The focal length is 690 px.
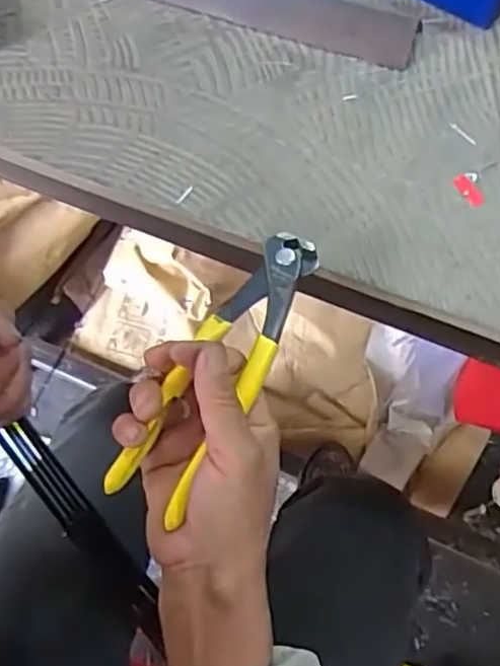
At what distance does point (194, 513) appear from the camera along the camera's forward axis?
1.068ft

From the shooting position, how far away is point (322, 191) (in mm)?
442

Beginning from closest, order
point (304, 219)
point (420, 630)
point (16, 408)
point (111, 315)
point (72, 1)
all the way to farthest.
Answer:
1. point (16, 408)
2. point (304, 219)
3. point (72, 1)
4. point (420, 630)
5. point (111, 315)

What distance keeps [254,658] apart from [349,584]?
0.208 metres

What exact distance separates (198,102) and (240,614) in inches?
13.26

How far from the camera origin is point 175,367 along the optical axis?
0.349 meters

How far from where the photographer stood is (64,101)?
1.597ft

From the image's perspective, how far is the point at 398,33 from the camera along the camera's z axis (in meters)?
0.480

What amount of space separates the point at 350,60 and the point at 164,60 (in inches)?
5.38

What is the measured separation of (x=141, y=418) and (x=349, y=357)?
0.865 metres

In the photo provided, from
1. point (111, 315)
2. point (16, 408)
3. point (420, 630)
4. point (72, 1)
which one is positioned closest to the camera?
point (16, 408)

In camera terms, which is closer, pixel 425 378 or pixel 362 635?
pixel 362 635

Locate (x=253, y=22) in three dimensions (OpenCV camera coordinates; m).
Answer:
(0.002, -0.233, 0.510)

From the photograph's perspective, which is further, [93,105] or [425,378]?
[425,378]

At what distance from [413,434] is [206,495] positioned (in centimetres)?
83.0

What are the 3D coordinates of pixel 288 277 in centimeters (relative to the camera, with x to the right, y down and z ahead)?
(2.1, -3.0, 36.9)

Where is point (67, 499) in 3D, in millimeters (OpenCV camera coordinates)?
(-122, 111, 461)

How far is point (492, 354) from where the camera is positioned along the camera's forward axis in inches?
16.98

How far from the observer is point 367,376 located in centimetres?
117.6

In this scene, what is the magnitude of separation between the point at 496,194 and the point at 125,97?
265 mm

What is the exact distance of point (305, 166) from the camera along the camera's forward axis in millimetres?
454

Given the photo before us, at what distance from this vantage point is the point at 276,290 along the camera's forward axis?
36.8 cm

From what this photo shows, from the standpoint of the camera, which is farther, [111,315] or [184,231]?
[111,315]
